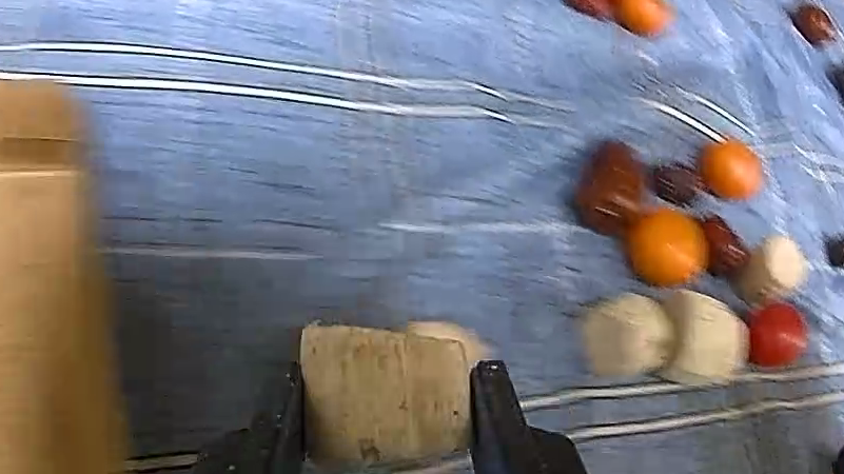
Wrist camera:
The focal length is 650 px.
The breadth of the tan cut block is about 2.8 cm.
Depth comparison of the tan cut block and the blue plaid tablecloth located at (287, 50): the farther is the blue plaid tablecloth.
